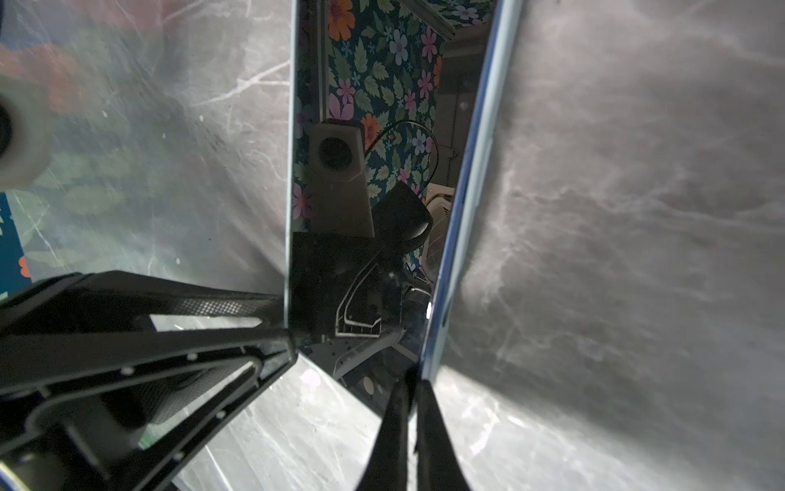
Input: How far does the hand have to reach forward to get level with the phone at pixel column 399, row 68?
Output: ~10.3 centimetres
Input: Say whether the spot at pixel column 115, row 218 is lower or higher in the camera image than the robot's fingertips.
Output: higher
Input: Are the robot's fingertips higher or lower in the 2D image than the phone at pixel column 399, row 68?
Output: lower
